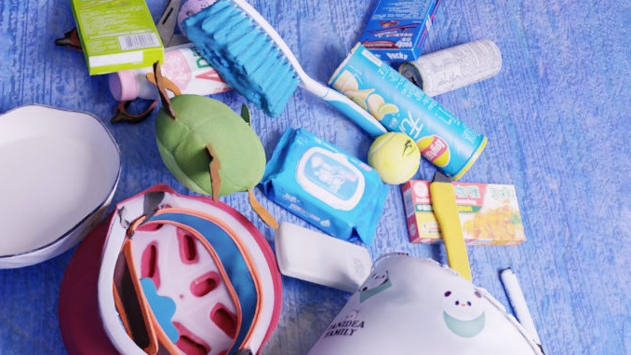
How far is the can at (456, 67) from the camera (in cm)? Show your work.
Edge pixels: (406, 78), (499, 49)
Physical size across the line of sight ≈ 13.4 cm
Size in the image = √((499 − 406)² + (78 − 49)²) = 97 px
Focal length ≈ 850 px
Distance = focal length × physical size ÷ size in the image = 850 × 13.4 ÷ 97 = 117.4 cm
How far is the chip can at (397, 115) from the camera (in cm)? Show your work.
Edge pixels: (342, 62), (475, 161)
Physical size across the line of sight ≈ 21.6 cm
Size in the image = √((475 − 342)² + (161 − 62)²) = 166 px
Distance = focal length × physical size ÷ size in the image = 850 × 21.6 ÷ 166 = 110.6 cm
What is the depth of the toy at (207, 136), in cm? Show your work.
Edge pixels: (154, 65), (277, 227)
Physical size across the line of sight ≈ 21.8 cm
Size in the image = √((277 − 154)² + (227 − 65)²) = 203 px
Distance = focal length × physical size ÷ size in the image = 850 × 21.8 ÷ 203 = 91.3 cm
